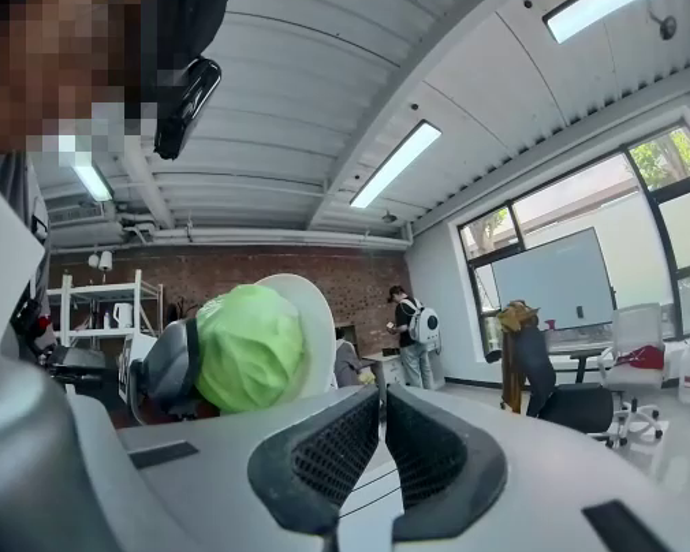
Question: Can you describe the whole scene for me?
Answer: This is a wide-angle view of a workroom with a brick wall, a white ceiling with strip lights, and large windows on the right. A dark gripper is in front, with a rounded, crinkled green object and a pale round item just beyond it. Farther back there are white shelves, office chairs, a whiteboard and a person standing with a white backpack.

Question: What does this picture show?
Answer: It shows a gripper's view of a bright workroom, with a crinkled green object close by and a person wearing a backpack in the background.

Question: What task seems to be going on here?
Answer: A gripper seems to be in use near a crinkled green object, but the exact task isn't clear.

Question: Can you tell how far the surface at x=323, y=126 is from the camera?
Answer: about 4.8 feet

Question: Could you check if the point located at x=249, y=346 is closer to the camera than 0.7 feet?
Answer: yes

